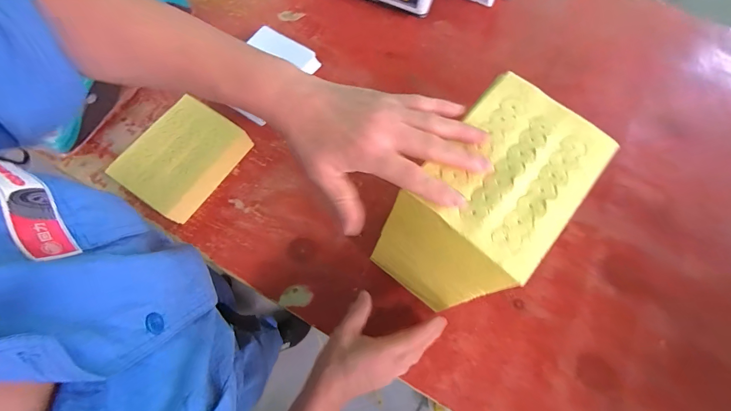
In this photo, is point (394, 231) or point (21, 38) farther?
point (394, 231)

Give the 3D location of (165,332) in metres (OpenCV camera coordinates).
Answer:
(-0.150, 0.096, 0.248)

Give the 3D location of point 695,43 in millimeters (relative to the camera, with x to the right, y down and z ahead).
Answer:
(651, -320, 652)

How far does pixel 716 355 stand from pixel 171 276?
67.2 centimetres

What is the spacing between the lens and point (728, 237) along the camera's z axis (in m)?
0.512

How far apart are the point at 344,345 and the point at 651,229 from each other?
0.507 m

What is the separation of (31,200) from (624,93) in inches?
31.76

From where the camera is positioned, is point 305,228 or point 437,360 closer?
point 437,360

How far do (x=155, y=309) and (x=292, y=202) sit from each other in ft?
0.898

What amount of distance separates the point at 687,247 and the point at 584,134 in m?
0.388

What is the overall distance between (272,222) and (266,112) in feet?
0.826

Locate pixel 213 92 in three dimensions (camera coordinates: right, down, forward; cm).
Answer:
(-12.5, -9.3, 27.2)

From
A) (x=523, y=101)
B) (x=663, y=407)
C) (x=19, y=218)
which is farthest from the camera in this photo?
(x=663, y=407)

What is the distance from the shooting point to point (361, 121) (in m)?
0.260

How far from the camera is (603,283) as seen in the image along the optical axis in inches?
18.97

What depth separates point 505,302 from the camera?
0.465m

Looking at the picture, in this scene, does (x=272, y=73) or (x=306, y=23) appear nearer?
(x=272, y=73)

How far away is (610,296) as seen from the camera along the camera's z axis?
474mm

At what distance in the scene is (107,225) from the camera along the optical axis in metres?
0.239

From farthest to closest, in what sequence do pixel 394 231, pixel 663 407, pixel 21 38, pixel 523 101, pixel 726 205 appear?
pixel 726 205
pixel 663 407
pixel 394 231
pixel 523 101
pixel 21 38

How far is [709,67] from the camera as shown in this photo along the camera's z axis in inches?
24.91

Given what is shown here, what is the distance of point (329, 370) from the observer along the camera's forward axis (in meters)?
0.357

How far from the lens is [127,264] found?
0.233m
